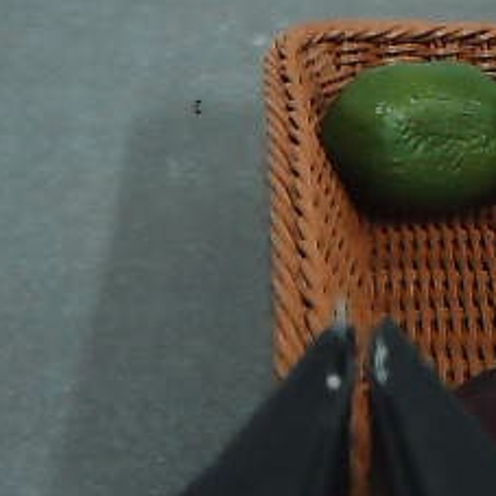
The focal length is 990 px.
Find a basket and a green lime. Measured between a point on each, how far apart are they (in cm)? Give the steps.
Basket: at (494, 282), depth ≈ 34.9 cm
Green lime: at (431, 138), depth ≈ 35.5 cm
Offset in the image plane ≈ 5.5 cm
Depth offset = 35.5 - 34.9 = 0.6 cm
Straight-line distance = sqrt(offset in the image plane^2 + depth offset^2) = sqrt(5.5^2 + 0.6^2) = 5.5 cm
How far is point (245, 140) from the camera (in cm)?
44.8
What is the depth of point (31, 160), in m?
0.419
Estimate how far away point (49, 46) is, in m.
0.521
